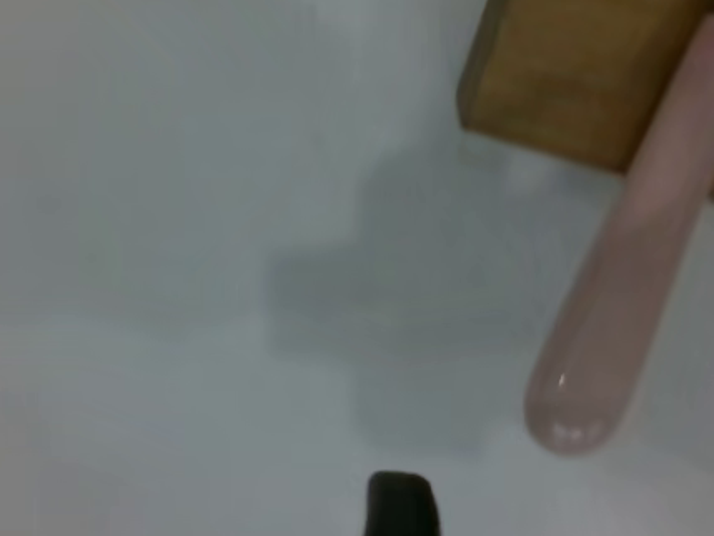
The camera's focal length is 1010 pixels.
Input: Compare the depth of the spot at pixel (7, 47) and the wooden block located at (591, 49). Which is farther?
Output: the spot at pixel (7, 47)
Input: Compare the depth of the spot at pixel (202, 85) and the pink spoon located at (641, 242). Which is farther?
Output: the spot at pixel (202, 85)
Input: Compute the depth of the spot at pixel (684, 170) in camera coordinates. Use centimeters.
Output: approx. 13.8 centimeters
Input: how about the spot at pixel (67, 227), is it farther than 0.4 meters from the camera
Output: no
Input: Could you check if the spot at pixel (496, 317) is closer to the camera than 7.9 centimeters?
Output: no
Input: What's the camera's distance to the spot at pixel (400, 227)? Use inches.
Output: approx. 7.5 inches
